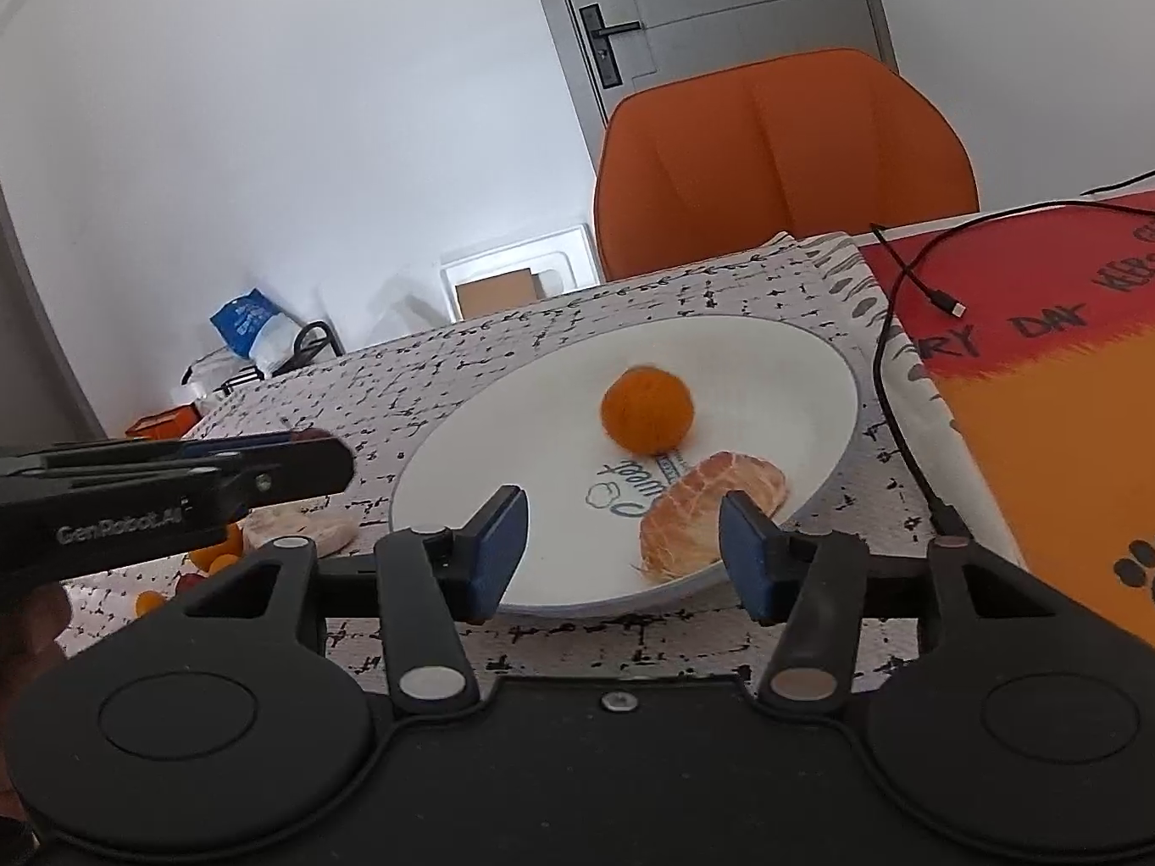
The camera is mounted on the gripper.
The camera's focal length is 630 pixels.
The small orange fruit near [646, 408] is roughly 4.1 cm across.
In camera coordinates, the small orange fruit near [646, 408] has a depth of 28.2 cm.
